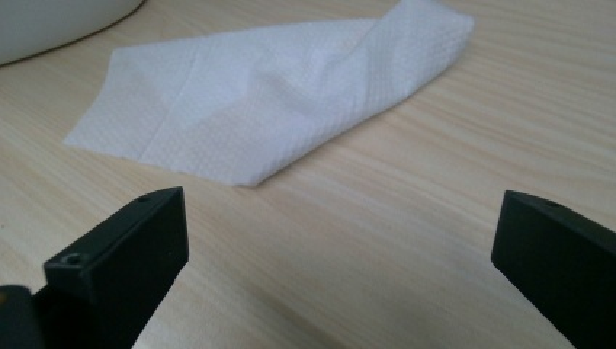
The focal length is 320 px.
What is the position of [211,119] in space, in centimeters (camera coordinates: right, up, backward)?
(-5.1, 2.9, -16.8)

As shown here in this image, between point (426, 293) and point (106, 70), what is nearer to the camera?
point (426, 293)

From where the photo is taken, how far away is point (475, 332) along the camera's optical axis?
0.118m

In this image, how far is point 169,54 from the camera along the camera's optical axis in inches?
7.51

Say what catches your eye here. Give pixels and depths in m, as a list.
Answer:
- towel [276,93]: 0.173 m

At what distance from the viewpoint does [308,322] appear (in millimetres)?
121

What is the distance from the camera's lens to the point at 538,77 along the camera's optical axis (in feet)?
0.583

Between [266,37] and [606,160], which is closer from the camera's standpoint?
[606,160]

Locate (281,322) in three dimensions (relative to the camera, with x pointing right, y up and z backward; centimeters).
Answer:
(-1.0, -5.7, -12.1)

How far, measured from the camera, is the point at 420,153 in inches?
6.14

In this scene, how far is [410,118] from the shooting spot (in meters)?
0.167

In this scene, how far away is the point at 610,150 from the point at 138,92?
0.249 m

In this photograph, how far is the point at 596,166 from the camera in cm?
15.1

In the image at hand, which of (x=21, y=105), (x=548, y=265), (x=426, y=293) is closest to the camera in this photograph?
(x=548, y=265)

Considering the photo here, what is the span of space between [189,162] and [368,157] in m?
0.088

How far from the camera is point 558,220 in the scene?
0.068 m

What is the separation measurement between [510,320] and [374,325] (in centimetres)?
5.2

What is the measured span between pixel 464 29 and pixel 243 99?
12.6 centimetres
